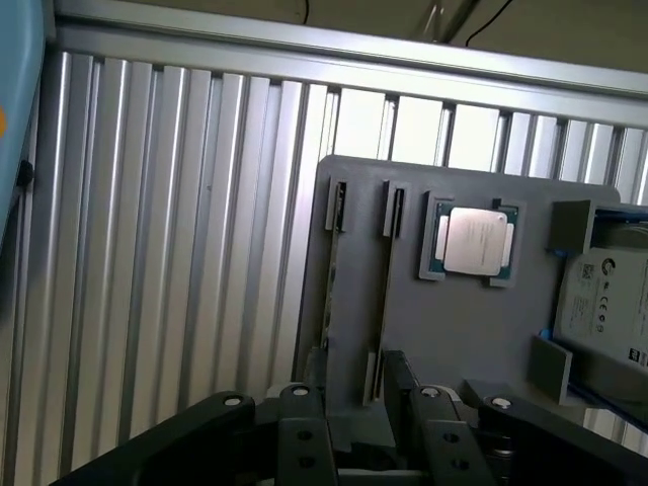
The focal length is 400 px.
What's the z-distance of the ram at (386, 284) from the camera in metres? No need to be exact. 0.27 m
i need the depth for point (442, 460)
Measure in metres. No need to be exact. 0.08 m
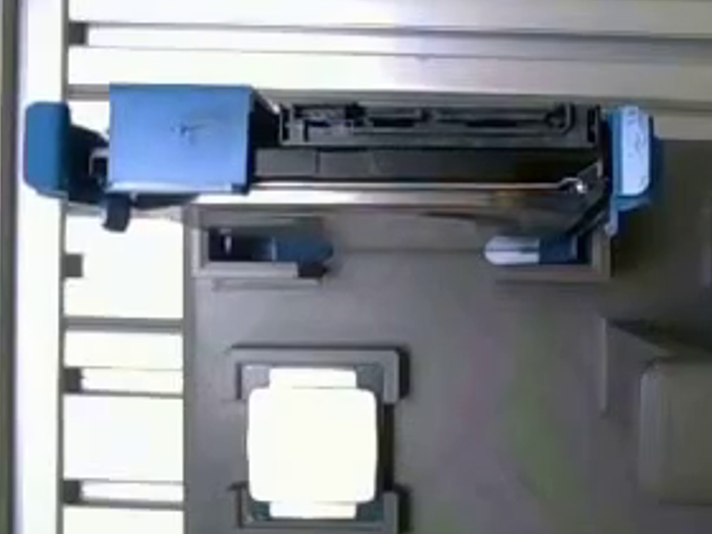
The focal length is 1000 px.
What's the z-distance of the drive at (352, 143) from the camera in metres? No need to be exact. 0.19 m
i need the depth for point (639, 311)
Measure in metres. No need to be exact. 0.33 m
